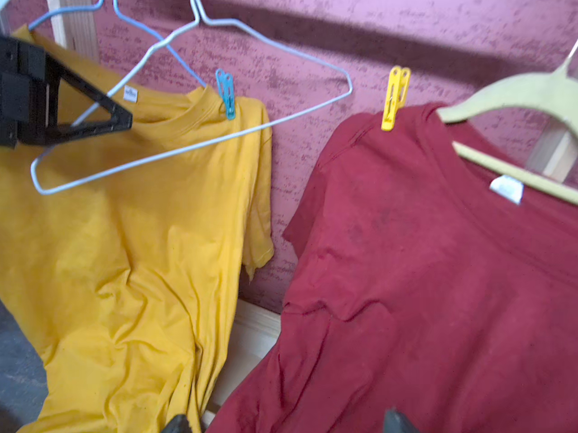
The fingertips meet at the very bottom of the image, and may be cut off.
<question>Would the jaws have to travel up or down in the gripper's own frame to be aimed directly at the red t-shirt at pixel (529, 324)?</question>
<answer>Down.</answer>
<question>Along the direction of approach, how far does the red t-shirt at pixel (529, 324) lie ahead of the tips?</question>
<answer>140 millimeters.</answer>
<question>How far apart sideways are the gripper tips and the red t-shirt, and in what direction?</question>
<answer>199 millimeters right.</answer>
